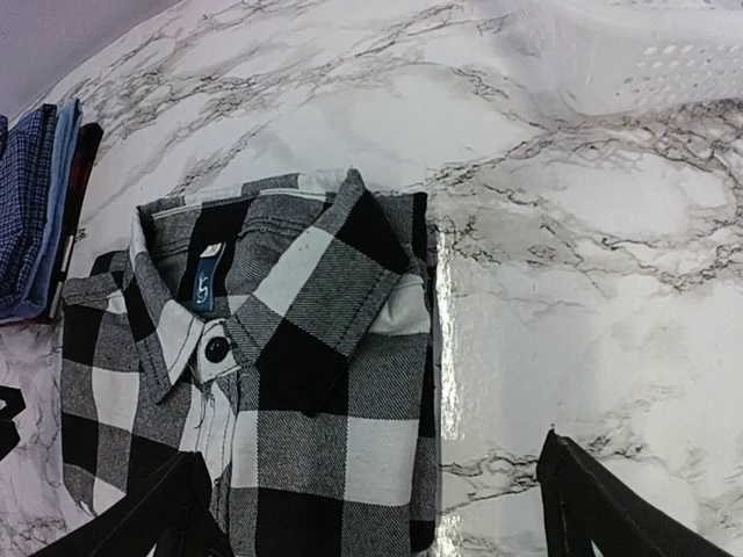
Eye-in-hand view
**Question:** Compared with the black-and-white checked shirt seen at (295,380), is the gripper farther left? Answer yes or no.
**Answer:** no

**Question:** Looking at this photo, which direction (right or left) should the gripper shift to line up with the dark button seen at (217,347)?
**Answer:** left

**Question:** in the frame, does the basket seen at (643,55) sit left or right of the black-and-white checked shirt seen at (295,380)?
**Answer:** right

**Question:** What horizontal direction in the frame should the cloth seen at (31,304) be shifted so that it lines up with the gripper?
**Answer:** right

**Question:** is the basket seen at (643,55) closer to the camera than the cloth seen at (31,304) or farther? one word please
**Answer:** closer

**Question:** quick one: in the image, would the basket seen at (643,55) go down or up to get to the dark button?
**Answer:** down

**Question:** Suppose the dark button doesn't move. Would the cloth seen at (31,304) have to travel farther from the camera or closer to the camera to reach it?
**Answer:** closer

